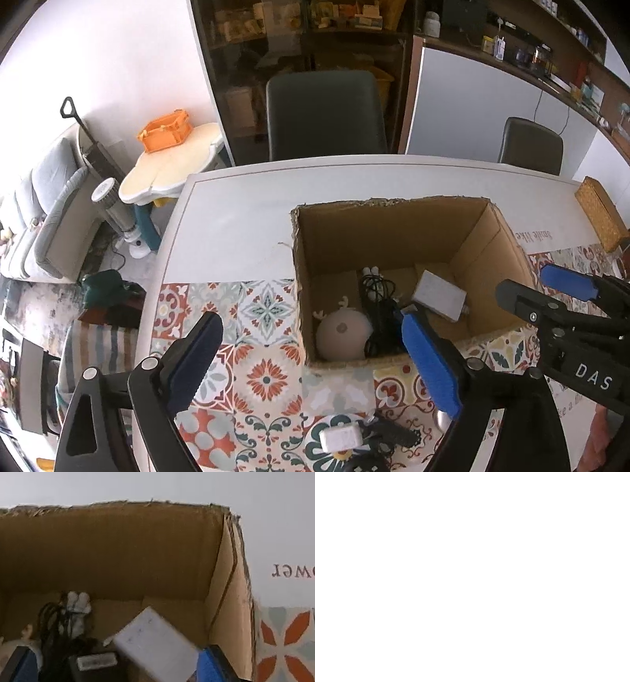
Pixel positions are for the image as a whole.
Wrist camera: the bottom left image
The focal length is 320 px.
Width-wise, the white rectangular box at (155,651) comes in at 4.9 cm.
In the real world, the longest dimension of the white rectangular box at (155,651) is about 7.7 cm.
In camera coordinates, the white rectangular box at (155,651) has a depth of 28.3 cm.
